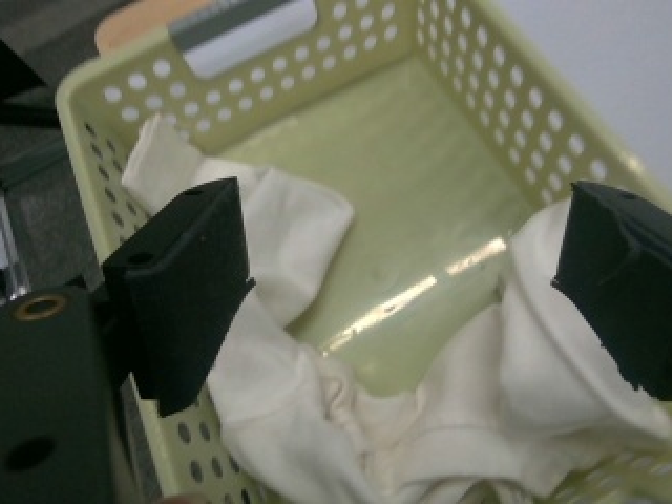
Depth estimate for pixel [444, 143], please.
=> about 27.6 cm
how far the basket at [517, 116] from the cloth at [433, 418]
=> about 15.1 cm
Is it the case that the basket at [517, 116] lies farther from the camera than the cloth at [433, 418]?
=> yep
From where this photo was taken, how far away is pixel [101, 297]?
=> about 8.1 cm
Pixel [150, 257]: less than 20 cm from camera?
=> yep
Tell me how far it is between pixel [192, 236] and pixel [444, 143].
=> about 22.1 cm
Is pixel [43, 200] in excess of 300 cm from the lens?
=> nope
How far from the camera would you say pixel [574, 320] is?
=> about 15.9 cm
